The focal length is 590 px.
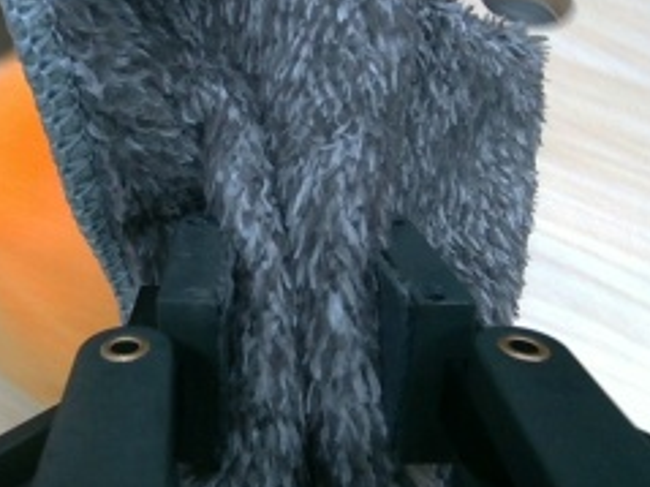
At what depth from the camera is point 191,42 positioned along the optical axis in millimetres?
90

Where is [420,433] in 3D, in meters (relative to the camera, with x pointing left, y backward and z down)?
(-0.012, -0.082, 0.025)

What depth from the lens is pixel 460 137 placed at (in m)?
0.124

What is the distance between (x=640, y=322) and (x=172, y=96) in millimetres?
218

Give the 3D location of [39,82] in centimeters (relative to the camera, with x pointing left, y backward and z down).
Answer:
(4.0, -7.7, -2.3)

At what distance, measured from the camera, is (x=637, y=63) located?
315mm

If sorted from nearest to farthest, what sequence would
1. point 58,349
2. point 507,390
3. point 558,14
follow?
point 507,390, point 58,349, point 558,14

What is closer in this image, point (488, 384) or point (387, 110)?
point (488, 384)

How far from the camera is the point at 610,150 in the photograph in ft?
0.938

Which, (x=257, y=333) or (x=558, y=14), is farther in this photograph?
(x=558, y=14)

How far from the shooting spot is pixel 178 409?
64 millimetres

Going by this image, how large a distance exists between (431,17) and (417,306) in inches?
2.57

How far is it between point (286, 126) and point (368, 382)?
0.132ft

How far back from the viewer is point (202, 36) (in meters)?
0.091

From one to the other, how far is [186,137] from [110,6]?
0.073 feet

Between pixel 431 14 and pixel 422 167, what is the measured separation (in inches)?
1.16

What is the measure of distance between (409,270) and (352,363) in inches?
0.60

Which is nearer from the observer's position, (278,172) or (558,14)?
(278,172)

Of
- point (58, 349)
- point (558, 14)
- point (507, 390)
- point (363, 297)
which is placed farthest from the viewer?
point (558, 14)

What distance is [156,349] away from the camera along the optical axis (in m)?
0.068

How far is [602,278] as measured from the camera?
0.831 ft

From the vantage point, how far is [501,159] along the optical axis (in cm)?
12.9

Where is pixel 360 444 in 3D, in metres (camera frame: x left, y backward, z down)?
(-0.004, -0.084, 0.028)
